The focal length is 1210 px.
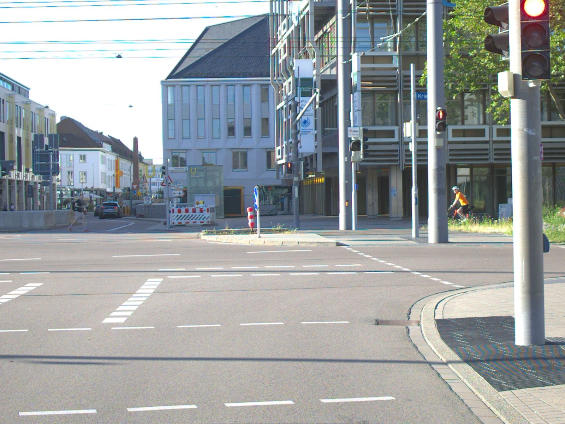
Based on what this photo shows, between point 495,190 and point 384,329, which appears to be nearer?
point 384,329

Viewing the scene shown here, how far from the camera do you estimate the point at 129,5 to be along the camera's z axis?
111 feet

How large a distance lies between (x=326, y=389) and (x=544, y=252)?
18042 millimetres

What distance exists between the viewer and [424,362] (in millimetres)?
10665

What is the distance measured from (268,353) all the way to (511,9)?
49.2 meters

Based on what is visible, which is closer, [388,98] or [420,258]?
[420,258]

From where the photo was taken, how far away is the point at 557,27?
5769cm

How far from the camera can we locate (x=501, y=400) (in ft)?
28.5

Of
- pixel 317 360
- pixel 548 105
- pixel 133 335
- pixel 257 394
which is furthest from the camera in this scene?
pixel 548 105

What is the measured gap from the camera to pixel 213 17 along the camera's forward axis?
37.1 m

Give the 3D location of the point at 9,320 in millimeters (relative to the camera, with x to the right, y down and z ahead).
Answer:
(-3154, 1243, 13993)

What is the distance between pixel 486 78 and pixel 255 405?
168 ft

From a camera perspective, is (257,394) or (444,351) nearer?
(257,394)

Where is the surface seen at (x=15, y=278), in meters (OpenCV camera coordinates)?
(-4.57, 1.13, 20.71)

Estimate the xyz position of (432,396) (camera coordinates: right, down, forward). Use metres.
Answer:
(1.11, 1.35, 8.91)

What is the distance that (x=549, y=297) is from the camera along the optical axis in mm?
16267

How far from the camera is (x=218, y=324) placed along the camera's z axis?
44.7ft

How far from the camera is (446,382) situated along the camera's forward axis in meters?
9.54

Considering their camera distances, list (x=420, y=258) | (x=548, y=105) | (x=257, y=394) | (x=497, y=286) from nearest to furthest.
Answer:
(x=257, y=394) < (x=497, y=286) < (x=420, y=258) < (x=548, y=105)

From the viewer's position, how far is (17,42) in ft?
111

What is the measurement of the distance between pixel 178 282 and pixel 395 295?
164 inches

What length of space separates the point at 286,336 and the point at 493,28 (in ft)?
153

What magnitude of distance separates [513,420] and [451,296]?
894 centimetres
